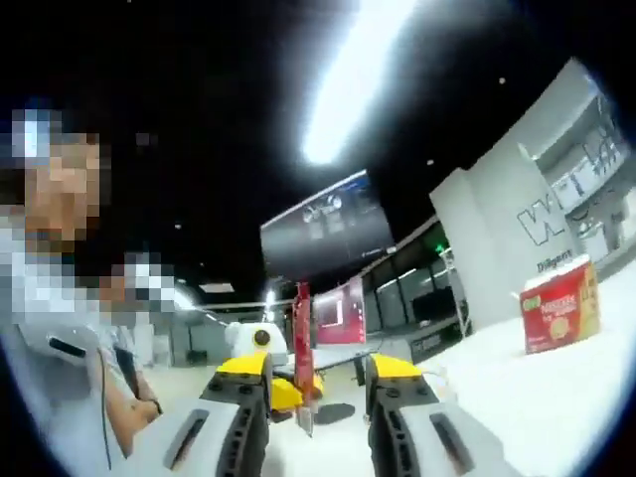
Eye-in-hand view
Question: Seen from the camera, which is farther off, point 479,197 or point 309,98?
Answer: point 479,197

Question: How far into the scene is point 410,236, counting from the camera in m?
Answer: 3.86

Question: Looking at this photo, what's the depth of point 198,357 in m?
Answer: 4.26

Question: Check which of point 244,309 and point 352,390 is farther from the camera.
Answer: point 244,309

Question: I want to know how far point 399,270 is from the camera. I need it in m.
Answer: 4.27

